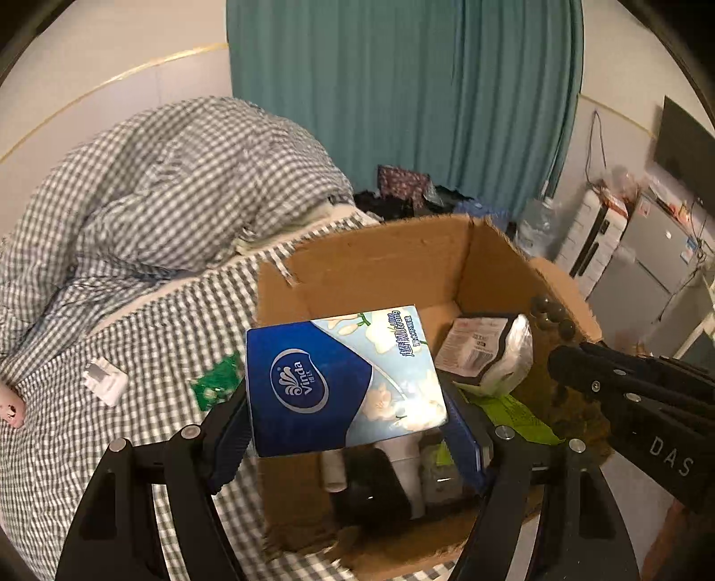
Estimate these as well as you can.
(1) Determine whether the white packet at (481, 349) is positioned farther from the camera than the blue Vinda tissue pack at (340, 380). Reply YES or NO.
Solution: YES
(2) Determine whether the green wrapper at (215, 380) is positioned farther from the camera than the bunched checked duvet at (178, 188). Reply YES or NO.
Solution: NO
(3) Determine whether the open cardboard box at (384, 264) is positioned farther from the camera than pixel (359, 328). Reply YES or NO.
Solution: YES
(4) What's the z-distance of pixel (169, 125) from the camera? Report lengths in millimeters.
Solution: 370 mm
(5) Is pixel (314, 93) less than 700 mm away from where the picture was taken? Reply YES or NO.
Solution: NO
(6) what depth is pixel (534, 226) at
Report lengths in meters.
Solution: 1.273 m
